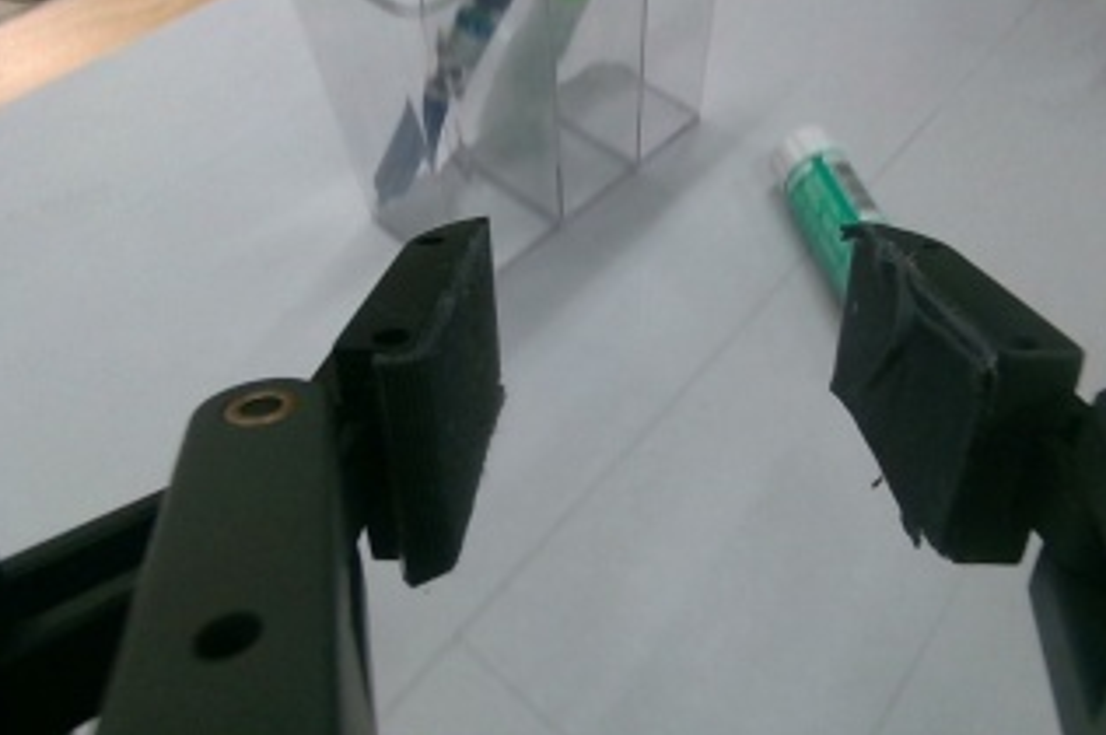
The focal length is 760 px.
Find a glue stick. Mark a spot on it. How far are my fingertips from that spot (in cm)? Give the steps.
Where the fingertips would meet: pixel (653, 320), depth ≈ 10.8 cm
Glue stick: pixel (824, 187), depth ≈ 25.1 cm
Forward = object depth − fingertip depth = 25.1 − 10.8 = 14.3 cm
Right of the fingertips ≈ 6.3 cm
Down from the fingertips ≈ -5.1 cm
Straight-line distance = √(forward² + right² + down²) = √(14.3² + 6.3² + (-5.1)²) = 16.4 cm
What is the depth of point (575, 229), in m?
0.27
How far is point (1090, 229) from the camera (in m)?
0.28
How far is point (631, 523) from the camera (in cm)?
20.8
